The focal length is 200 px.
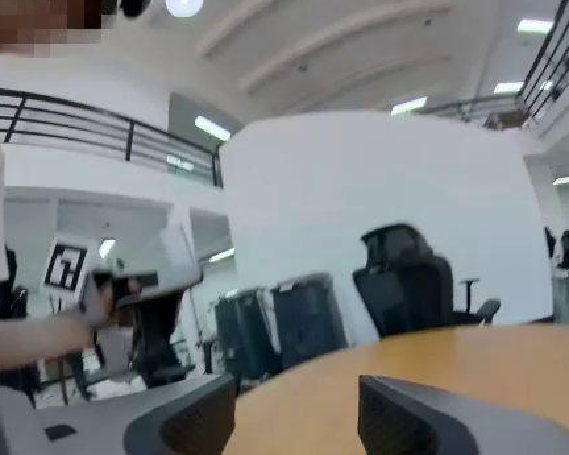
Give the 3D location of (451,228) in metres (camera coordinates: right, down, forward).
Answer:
(1.690, -0.071, 1.687)

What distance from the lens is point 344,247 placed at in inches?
86.10

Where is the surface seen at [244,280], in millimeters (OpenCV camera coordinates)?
(-599, 757, 2826)

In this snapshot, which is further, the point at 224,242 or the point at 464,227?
the point at 224,242

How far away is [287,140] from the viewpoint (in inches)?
108.30

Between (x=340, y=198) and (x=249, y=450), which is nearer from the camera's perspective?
(x=249, y=450)

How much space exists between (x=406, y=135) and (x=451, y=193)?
811 mm

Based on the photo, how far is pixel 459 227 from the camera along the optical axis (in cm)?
165.2

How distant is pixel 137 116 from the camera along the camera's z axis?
102.53 inches

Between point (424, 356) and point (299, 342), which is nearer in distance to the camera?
point (424, 356)

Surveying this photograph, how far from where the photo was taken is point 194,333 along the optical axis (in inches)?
85.40

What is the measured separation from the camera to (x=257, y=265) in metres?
2.735

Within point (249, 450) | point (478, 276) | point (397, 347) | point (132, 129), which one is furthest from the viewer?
point (132, 129)

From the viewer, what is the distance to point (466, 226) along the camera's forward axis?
1.614 metres

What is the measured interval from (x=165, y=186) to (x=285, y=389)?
2824mm

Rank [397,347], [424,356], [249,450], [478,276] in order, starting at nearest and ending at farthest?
[249,450]
[424,356]
[397,347]
[478,276]

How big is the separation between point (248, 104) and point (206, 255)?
428.8 cm

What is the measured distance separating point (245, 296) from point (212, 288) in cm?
348.1

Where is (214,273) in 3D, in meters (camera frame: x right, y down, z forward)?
(-1.964, 1.215, 5.264)

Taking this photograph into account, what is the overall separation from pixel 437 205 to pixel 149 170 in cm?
340.2

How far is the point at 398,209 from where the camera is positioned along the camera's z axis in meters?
1.969

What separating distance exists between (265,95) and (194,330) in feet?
19.237

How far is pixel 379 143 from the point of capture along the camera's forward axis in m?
2.156
